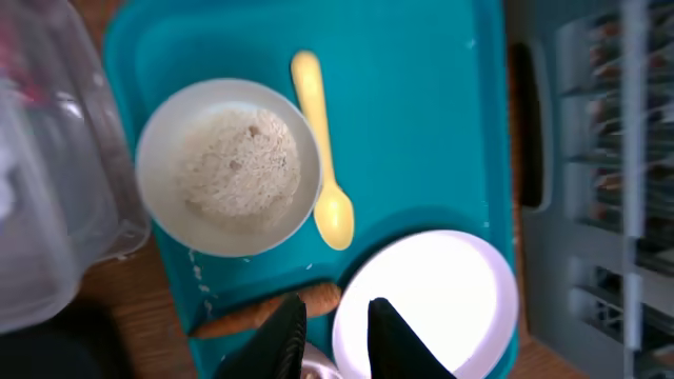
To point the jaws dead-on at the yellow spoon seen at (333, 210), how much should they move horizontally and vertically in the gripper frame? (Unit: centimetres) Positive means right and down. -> (-0.3, 6.8)
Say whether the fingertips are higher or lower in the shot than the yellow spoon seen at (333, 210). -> lower
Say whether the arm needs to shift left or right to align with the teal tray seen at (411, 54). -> right
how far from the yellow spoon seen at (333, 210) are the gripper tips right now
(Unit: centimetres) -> 19.0
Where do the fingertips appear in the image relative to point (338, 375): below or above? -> above
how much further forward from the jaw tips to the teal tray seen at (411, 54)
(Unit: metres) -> 0.236
